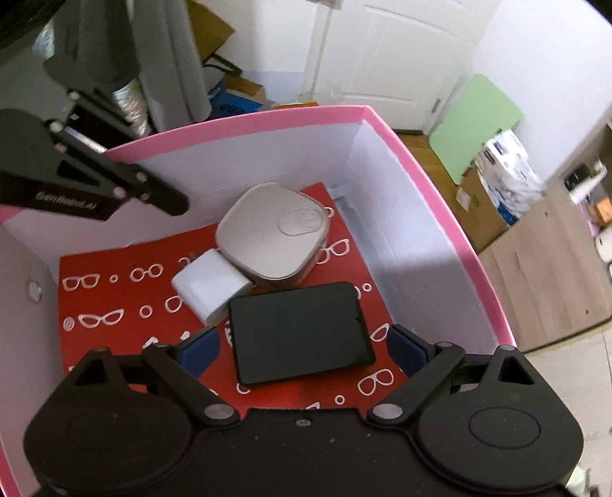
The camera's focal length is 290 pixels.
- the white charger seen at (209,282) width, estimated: 4.1 cm.
